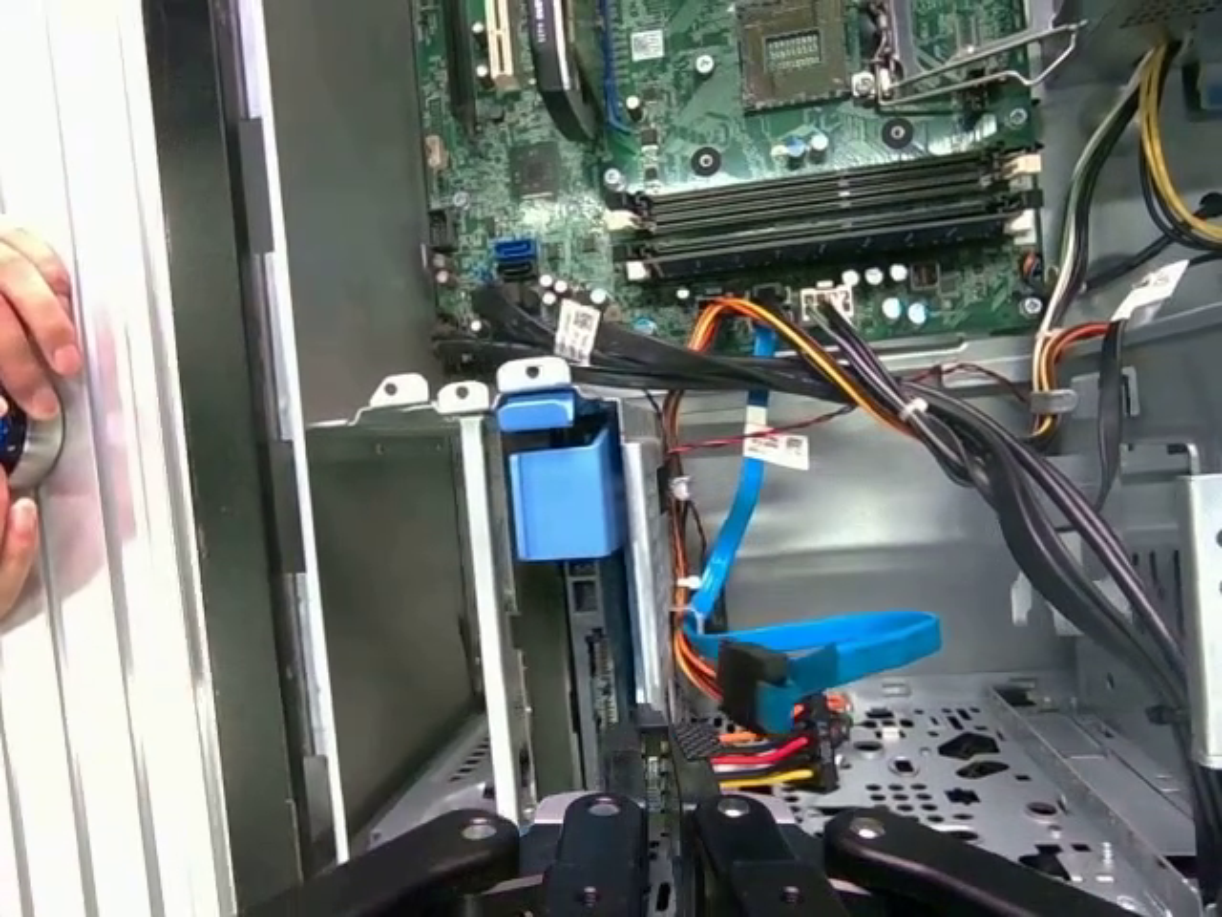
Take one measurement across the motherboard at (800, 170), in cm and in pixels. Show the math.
Real span ≈ 24.0 cm
Opposite edges: (428, 170), (1037, 170)
Span in pixels = 1037 - 428 = 609 px
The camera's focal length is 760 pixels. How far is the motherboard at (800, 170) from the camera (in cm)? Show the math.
Distance from the camera = focal length * real span / span in pixels = 760 * 24.0 / 609 = 30.0 cm
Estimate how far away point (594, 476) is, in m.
0.179
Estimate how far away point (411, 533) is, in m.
0.288
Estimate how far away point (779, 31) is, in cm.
30.1
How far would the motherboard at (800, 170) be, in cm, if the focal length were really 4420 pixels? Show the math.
Distance from the camera = focal length * real span / span in pixels = 4420 * 24.0 / 609 = 174.2 cm
